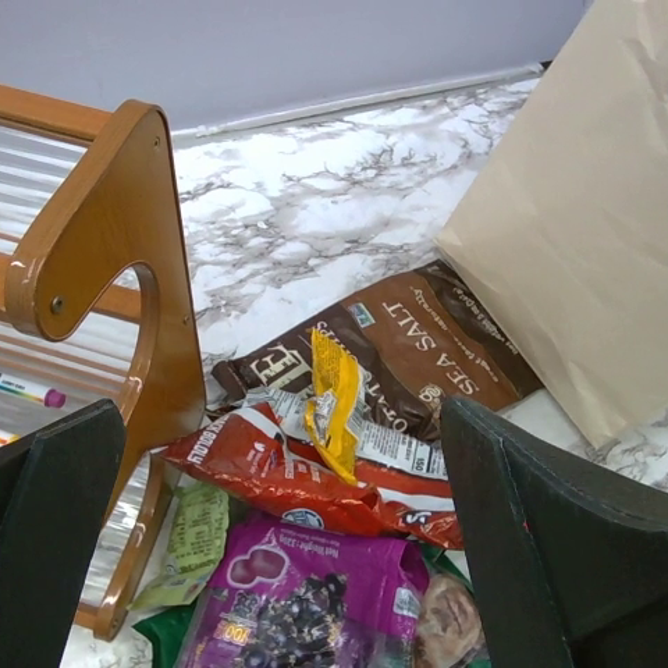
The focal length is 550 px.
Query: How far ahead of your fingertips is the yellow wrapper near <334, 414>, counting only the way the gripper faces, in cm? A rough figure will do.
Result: Approximately 12 cm.
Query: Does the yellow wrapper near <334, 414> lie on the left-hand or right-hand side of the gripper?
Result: For the yellow wrapper near <334, 414>, it's right.
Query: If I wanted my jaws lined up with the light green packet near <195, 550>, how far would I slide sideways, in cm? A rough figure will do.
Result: That's 7 cm to the left.
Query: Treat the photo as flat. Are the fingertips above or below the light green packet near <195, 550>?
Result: The fingertips appear above the light green packet near <195, 550> in the photo.
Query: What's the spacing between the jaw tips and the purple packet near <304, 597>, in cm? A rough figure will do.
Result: I'd put it at 21 cm.
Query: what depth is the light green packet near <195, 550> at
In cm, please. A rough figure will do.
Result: Close to 37 cm.
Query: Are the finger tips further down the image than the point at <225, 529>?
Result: No.
